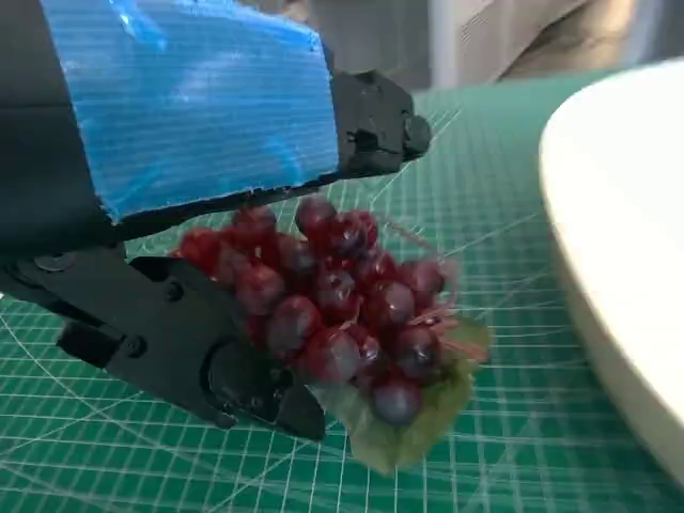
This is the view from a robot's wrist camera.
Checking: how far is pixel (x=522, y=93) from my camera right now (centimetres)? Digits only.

34.7

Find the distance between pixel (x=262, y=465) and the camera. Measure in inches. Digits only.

5.9

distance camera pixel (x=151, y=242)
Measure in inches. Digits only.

10.5

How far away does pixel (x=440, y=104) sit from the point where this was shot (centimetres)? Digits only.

35.8

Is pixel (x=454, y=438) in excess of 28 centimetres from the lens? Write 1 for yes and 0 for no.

0

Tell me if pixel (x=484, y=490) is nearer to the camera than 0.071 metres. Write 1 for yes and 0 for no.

0

